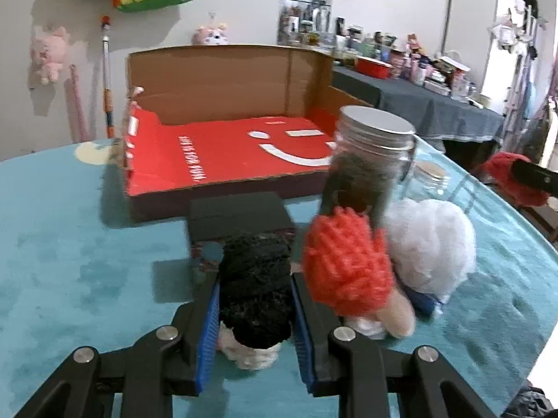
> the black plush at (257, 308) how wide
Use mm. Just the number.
27
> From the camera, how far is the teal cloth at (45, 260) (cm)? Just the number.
21
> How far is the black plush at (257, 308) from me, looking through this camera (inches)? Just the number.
4
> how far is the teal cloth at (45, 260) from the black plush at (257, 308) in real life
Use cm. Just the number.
22
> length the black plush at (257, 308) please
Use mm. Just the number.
46
